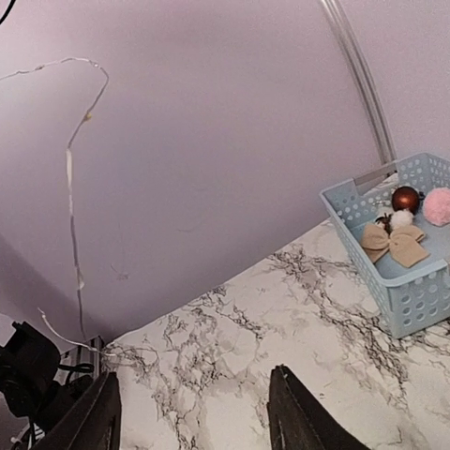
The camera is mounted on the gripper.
Nudging the beige bow sideways with fingers on its right side in the camera's view: away from the gripper or toward the gripper?
toward the gripper
Would a person facing the camera need to reach to their left to get the beige bow?
yes
